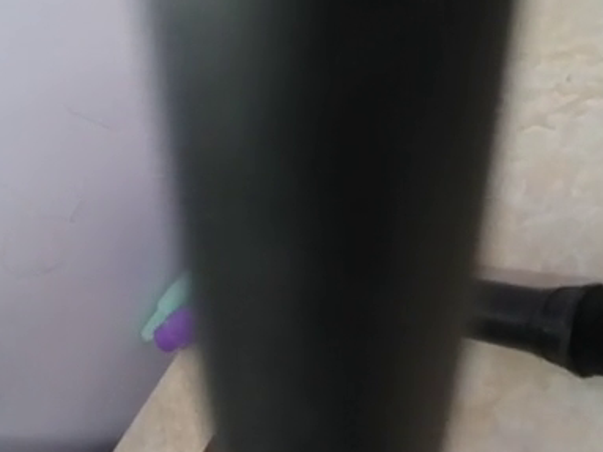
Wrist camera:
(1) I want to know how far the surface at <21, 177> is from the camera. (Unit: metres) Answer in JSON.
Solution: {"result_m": 0.612}
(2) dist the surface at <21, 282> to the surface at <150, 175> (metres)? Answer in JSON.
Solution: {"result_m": 0.140}
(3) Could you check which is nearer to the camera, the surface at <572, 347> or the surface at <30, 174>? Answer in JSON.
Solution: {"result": "surface at <572, 347>"}
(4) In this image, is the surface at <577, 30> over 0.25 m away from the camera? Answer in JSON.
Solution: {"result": true}
